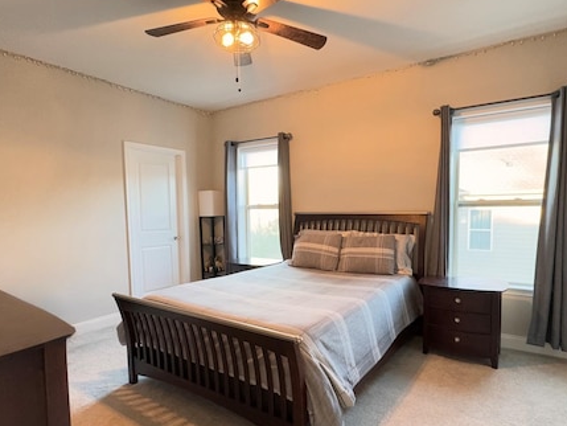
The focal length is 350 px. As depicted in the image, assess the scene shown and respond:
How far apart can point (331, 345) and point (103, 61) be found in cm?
336

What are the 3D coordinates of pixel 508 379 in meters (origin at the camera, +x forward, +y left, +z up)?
(2.42, -1.72, -1.27)

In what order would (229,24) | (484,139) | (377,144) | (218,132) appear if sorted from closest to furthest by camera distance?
(229,24)
(484,139)
(377,144)
(218,132)

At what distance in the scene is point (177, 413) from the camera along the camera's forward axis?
223 centimetres

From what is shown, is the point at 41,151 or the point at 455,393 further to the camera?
the point at 41,151

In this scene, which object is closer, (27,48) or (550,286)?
(550,286)

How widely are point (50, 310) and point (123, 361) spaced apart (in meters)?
1.07

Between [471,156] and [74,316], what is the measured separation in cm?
432

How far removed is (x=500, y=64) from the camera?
3.02m

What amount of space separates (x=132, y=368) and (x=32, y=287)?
5.16 ft

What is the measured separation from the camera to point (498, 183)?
3069 mm

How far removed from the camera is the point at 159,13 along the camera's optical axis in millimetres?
2702

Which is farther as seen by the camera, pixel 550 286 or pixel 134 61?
pixel 134 61

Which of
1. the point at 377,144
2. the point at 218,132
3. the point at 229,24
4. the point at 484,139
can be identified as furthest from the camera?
the point at 218,132

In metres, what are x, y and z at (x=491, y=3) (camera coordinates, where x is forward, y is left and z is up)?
(2.42, -1.47, 1.46)

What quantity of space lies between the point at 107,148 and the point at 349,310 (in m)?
3.33

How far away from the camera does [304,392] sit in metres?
1.64

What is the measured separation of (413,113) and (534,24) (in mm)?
1144

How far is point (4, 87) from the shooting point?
3.37m

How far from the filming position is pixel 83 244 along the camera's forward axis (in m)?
3.87

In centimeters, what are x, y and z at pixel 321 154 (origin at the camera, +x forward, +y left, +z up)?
(413, -48, 68)

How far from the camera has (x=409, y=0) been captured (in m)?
2.43

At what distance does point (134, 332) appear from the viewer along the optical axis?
2584 millimetres
